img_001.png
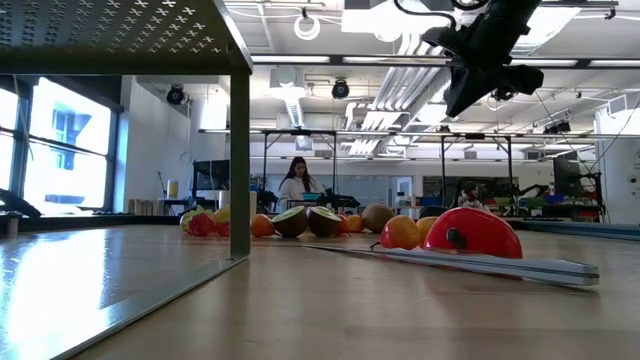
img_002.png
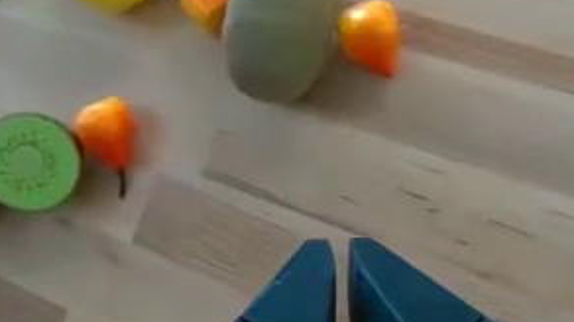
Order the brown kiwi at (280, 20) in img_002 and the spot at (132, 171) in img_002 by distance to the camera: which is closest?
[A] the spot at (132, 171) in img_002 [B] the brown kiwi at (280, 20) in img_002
[B] the brown kiwi at (280, 20) in img_002

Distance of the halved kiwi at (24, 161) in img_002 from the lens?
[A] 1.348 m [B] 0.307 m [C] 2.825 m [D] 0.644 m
[B] 0.307 m

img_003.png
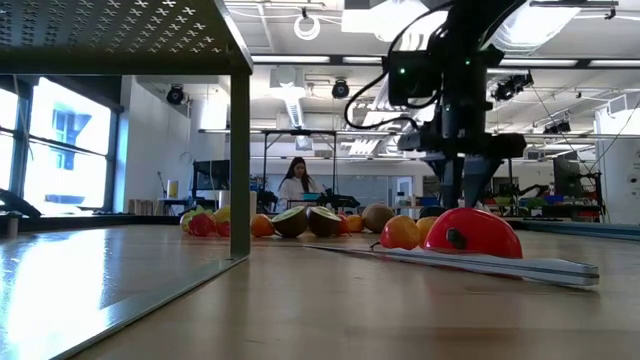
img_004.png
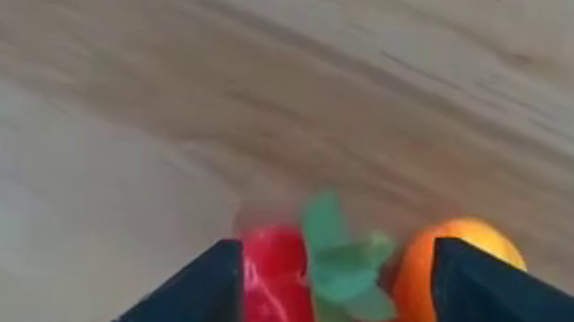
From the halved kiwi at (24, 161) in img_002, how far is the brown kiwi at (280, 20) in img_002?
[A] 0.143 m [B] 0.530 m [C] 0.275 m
[A] 0.143 m

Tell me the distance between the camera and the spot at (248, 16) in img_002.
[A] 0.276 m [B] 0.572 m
[A] 0.276 m

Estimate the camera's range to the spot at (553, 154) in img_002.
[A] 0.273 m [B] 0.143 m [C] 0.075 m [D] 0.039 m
[A] 0.273 m

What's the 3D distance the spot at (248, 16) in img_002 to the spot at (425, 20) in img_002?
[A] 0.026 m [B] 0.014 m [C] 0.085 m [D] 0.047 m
[C] 0.085 m

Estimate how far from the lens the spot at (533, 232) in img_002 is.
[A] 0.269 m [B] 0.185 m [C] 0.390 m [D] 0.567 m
[A] 0.269 m

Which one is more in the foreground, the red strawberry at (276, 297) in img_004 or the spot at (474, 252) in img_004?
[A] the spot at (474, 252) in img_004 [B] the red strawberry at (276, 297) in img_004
[A] the spot at (474, 252) in img_004

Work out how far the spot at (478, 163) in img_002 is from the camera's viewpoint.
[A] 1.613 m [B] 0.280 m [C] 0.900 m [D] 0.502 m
[B] 0.280 m

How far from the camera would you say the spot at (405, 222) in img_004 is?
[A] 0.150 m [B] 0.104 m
[A] 0.150 m

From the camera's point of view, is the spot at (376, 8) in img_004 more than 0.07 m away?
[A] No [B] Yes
[B] Yes

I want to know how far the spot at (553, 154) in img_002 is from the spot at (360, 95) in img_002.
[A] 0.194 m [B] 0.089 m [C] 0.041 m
[B] 0.089 m

